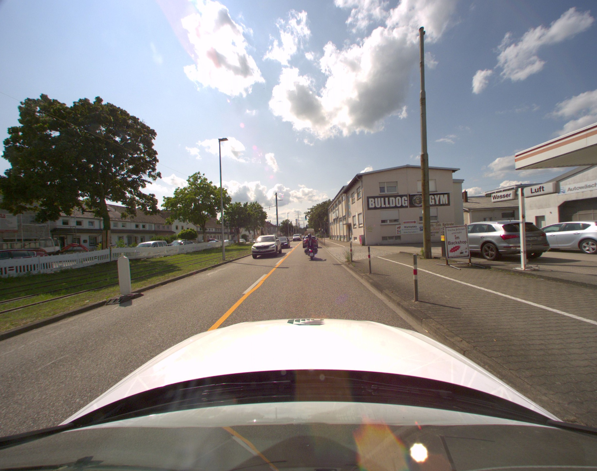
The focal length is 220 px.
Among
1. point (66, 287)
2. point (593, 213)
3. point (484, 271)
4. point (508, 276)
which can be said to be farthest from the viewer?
point (593, 213)

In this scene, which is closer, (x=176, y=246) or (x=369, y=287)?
(x=369, y=287)

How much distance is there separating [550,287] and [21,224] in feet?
138

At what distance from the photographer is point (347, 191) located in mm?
32343

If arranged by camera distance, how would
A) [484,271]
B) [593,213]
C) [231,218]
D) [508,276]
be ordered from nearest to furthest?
1. [508,276]
2. [484,271]
3. [593,213]
4. [231,218]

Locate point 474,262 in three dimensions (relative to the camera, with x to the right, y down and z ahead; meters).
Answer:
(6.29, 1.04, 8.17)

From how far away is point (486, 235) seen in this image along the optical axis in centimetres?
958

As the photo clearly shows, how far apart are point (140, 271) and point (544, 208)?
3378 cm

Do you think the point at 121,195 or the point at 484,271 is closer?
the point at 484,271

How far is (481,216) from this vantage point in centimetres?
4284

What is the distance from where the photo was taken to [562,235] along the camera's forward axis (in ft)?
34.9

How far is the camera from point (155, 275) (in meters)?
10.6

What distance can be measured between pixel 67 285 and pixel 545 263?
1833 cm

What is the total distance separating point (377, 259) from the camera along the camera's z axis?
11684 mm

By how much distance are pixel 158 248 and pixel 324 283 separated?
21001 mm

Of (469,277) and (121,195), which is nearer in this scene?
(469,277)

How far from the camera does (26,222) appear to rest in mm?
26325

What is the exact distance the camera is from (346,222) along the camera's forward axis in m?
33.6

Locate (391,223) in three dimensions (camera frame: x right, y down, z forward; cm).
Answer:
(936, -107, 2350)

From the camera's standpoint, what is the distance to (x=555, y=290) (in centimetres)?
474

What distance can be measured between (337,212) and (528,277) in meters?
38.6

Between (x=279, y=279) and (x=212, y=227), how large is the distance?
77161 millimetres

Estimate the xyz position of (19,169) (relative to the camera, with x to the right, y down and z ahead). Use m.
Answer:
(-18.38, -4.17, 14.49)
